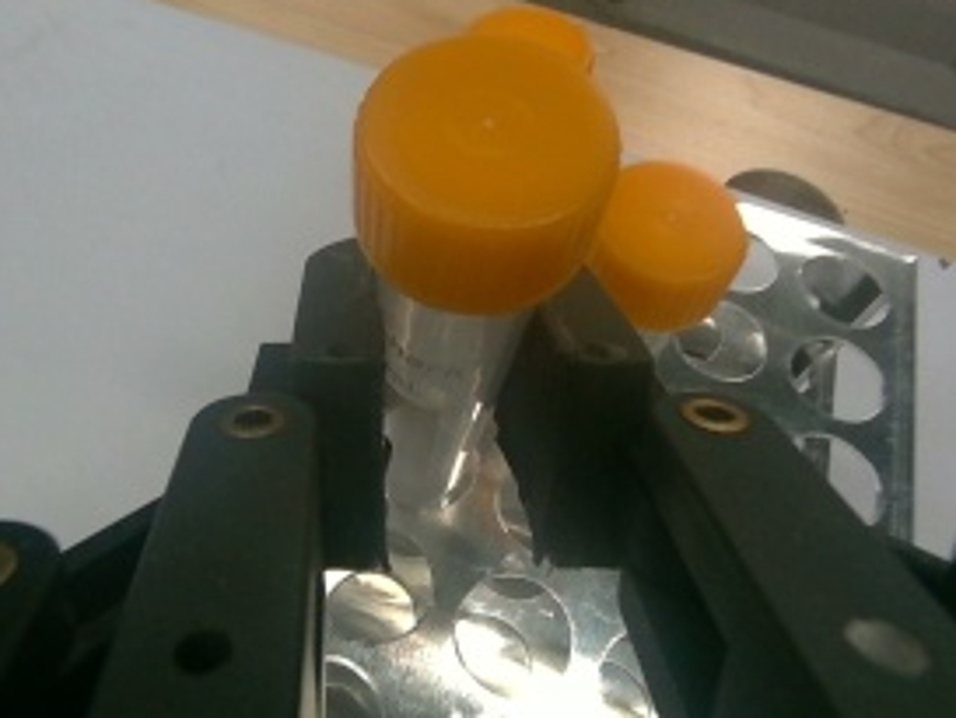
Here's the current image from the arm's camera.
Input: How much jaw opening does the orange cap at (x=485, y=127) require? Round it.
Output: I'd say 2 cm.
